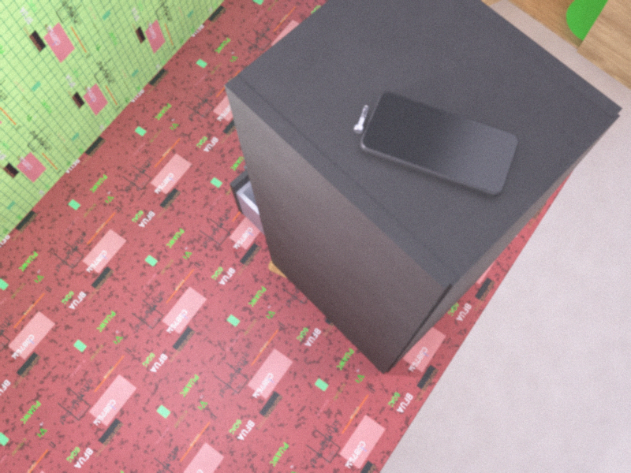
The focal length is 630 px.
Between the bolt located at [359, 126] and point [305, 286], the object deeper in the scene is point [305, 286].
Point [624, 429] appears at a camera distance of 2.01 m.
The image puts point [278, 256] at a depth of 1.15 m.
